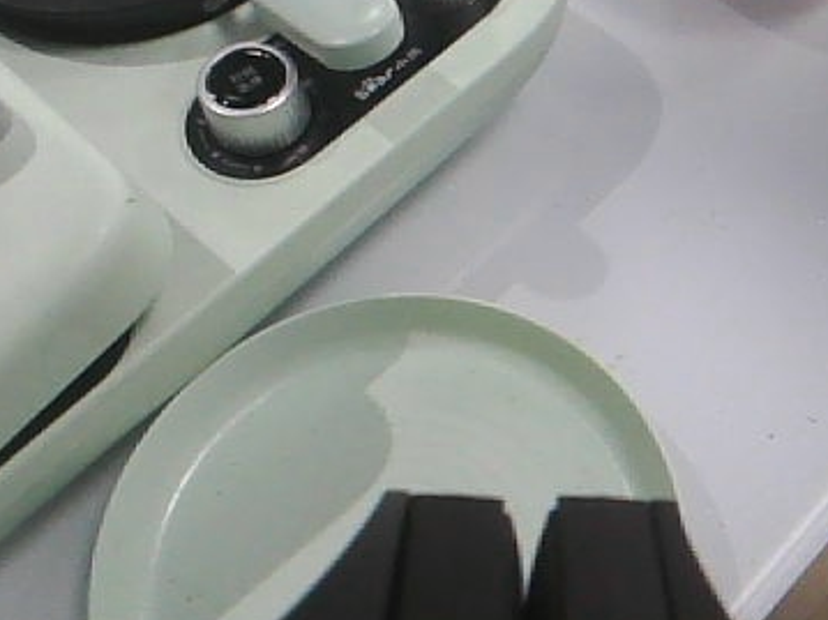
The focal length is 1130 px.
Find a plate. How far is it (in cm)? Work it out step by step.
Position in the image: (354, 402)
Edges: (93, 572), (597, 366)
Size in the image = sqrt((597 - 93)^2 + (572 - 366)^2) = 544 px
Physical size: about 17.2 cm
Depth = focal length * physical size / size in the image = 1130 * 17.2 / 544 = 35.7 cm
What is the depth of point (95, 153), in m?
0.319
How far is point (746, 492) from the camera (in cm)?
37.7
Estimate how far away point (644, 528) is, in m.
0.108
